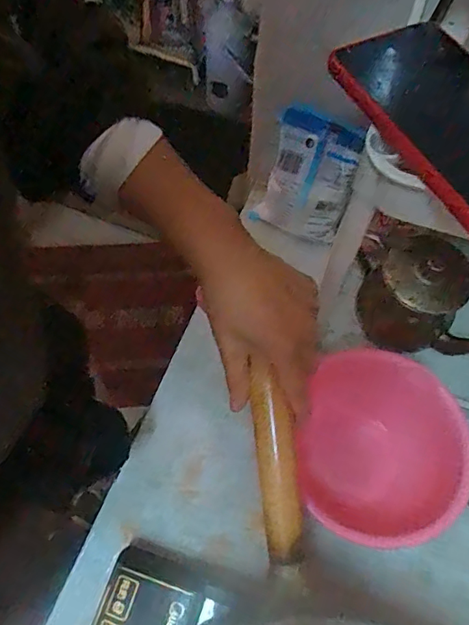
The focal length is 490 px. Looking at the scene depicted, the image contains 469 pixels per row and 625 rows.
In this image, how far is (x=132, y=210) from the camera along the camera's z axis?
0.339m

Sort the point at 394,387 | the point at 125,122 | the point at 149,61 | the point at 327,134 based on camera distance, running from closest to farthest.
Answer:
the point at 125,122, the point at 394,387, the point at 327,134, the point at 149,61

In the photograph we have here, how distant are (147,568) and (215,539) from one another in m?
0.079

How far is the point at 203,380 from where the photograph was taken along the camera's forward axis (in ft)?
1.660

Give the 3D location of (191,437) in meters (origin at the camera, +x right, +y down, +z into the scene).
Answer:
(-0.043, 0.125, 0.495)

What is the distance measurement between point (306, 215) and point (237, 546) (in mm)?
347

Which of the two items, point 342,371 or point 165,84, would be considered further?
point 165,84

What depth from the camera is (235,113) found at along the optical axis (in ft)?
1.732

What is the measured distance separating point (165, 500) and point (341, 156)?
0.377 meters

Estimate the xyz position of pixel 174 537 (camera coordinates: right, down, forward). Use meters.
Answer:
(-0.055, 0.206, 0.459)

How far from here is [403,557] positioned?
1.488 feet

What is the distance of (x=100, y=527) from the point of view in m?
0.459

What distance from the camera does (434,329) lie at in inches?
19.22

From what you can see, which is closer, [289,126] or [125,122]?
[125,122]

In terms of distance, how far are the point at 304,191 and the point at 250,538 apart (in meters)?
0.354

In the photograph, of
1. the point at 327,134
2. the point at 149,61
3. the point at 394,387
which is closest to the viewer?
the point at 394,387

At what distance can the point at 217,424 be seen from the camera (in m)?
0.499

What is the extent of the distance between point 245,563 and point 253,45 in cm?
48.4

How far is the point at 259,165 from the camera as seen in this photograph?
55.1 cm

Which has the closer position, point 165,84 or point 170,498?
point 170,498

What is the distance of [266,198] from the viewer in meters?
0.564

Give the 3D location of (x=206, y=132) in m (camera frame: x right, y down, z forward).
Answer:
(-0.033, -0.212, 0.567)

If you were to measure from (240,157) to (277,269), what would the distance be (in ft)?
0.918
